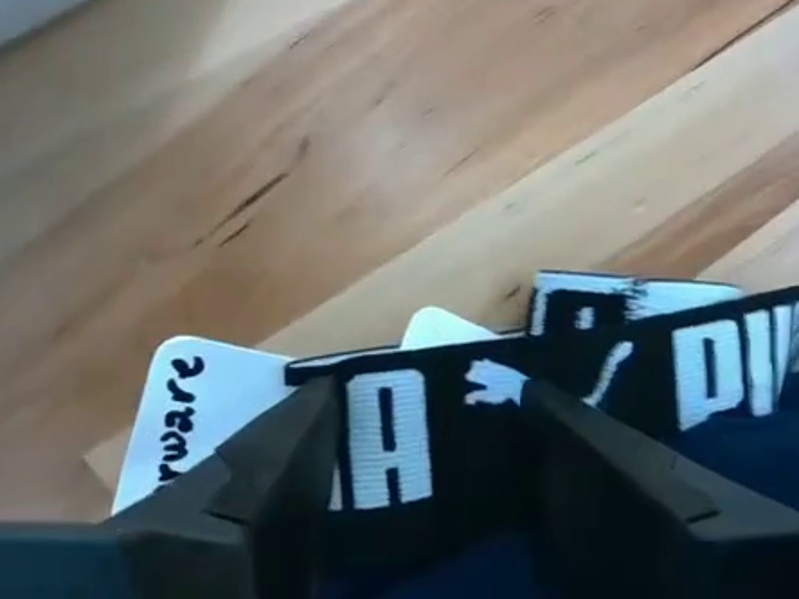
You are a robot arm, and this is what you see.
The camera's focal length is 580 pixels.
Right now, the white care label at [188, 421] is 0.04 meters from the gripper tips.
